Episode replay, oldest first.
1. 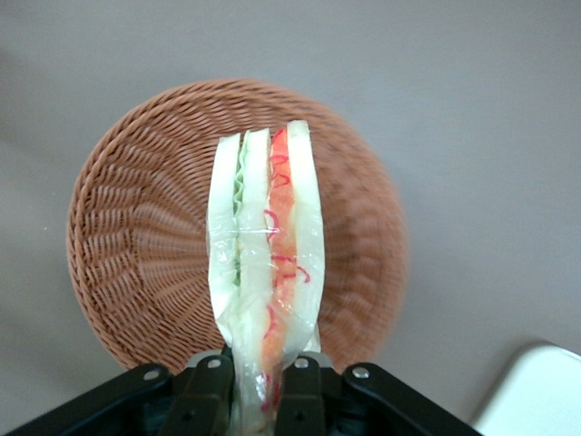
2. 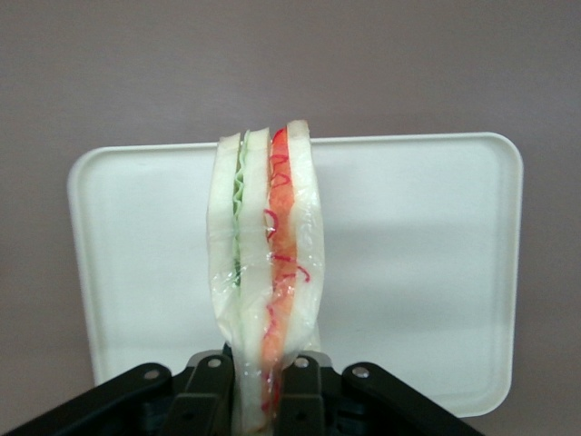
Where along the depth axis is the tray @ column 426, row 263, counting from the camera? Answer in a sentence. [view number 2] The tray @ column 426, row 263 has a depth from the camera of 31.8 cm.
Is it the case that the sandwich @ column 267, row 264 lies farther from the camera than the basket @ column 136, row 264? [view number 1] No.
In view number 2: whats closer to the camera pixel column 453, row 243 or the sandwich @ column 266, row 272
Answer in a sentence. For pixel column 453, row 243 versus the sandwich @ column 266, row 272, closer to the camera is the sandwich @ column 266, row 272.
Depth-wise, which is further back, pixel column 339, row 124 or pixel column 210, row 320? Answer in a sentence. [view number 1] Checking pixel column 339, row 124 against pixel column 210, row 320, the farther from the camera turns out to be pixel column 210, row 320.
